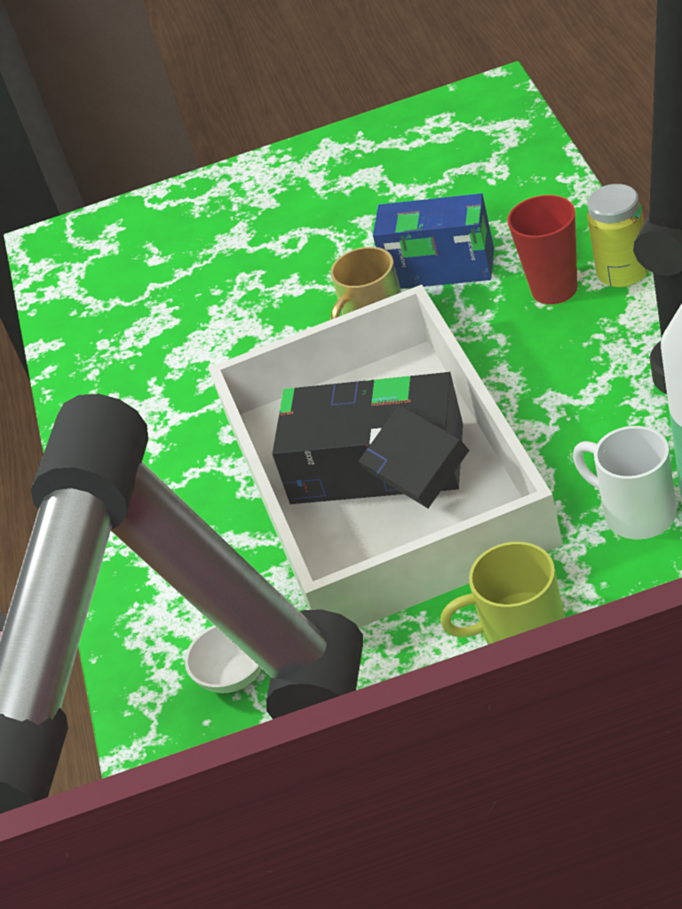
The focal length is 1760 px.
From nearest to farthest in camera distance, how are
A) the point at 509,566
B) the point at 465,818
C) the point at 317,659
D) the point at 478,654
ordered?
the point at 478,654, the point at 465,818, the point at 317,659, the point at 509,566

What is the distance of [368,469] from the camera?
1.79 m

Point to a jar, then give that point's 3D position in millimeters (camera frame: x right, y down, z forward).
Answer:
[615, 234], at (308, -247, 1972)

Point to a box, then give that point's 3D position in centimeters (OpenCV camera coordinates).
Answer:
(346, 430), at (0.6, -2.6, 184.1)

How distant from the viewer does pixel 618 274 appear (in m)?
2.01

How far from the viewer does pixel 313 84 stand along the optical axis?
3637 mm

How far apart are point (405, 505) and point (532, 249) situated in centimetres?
34.1

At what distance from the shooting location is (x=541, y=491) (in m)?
1.73

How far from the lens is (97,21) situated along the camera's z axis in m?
2.95

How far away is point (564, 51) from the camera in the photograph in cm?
351.4

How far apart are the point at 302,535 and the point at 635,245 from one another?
0.46 metres

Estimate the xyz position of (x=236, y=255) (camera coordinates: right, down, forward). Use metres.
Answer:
(-0.133, -0.255, 2.246)

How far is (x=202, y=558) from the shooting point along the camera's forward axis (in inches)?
55.55

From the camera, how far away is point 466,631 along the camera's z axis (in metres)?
1.69

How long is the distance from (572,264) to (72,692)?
1.05 meters

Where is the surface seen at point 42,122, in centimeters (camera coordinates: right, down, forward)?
(-48.4, -53.8, 284.5)

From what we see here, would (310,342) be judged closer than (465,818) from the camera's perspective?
No

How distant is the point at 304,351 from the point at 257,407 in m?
0.09

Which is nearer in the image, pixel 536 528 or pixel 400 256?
pixel 536 528
